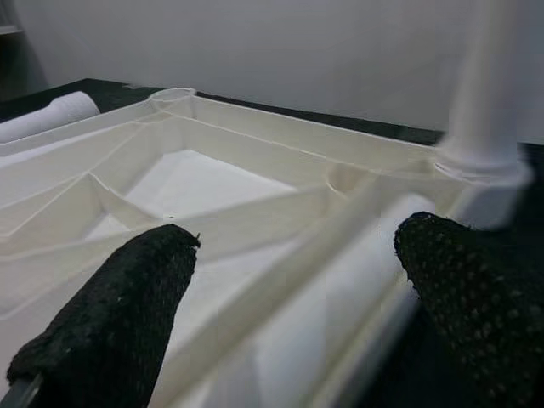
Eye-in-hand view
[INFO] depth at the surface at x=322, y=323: 0.131 m.
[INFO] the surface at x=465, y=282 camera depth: 0.072 m.
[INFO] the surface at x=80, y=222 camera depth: 0.234 m.
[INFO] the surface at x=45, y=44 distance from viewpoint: 0.749 m.
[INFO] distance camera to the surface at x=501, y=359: 0.062 m.
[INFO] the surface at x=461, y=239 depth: 0.075 m.
